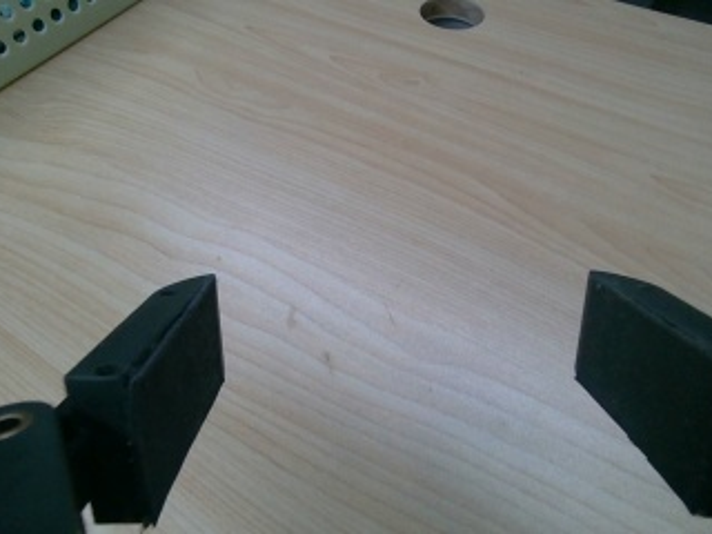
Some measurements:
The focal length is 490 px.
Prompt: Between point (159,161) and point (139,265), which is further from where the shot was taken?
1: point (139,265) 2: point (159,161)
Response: 2

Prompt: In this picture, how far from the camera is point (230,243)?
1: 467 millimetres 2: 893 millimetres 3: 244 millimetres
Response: 3

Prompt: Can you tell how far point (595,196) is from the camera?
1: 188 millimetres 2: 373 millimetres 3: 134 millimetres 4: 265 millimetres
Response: 4

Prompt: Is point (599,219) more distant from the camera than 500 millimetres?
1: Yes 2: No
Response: 2

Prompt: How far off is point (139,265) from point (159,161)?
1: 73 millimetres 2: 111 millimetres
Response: 1

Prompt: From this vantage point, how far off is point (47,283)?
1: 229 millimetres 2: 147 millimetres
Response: 1

